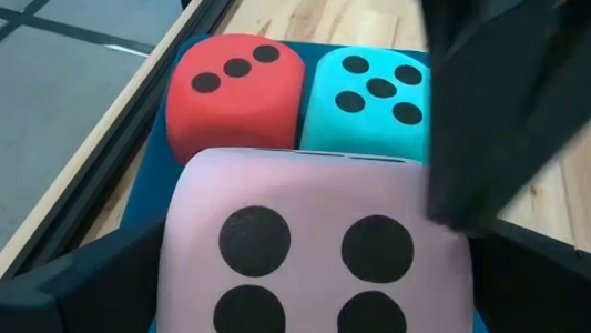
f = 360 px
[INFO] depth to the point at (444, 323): 84 millimetres
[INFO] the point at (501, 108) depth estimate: 63 millimetres
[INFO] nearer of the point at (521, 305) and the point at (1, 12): the point at (521, 305)
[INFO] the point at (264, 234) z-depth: 83 millimetres
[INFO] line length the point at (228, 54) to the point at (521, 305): 194 millimetres
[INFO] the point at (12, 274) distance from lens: 207 millimetres
